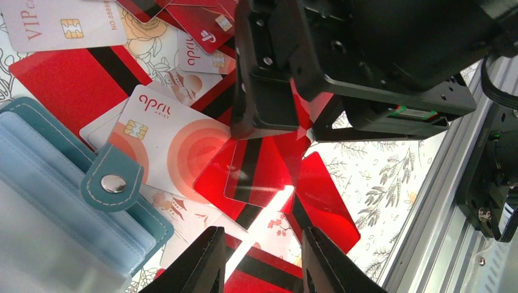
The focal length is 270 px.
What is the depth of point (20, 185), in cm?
11.9
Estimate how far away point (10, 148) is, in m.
0.119
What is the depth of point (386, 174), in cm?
24.8
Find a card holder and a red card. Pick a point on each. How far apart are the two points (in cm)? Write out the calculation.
Card holder: at (112, 163), depth ≈ 12.2 cm
Red card: at (80, 80), depth ≈ 14.6 cm
Gap across the image ≈ 5.5 cm
Depth gap = 14.6 - 12.2 = 2.4 cm
Straight-line distance = √(gap across the image² + depth gap²) = √(5.5² + 2.4²) = 6.0 cm
